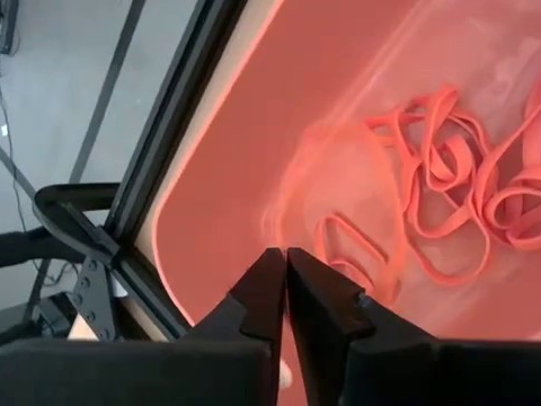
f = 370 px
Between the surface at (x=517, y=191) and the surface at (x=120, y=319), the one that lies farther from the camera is the surface at (x=120, y=319).
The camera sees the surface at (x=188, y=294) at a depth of 17.3 cm.
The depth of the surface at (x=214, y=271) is 18.9 cm.
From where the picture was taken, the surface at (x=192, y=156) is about 15.7 cm away.
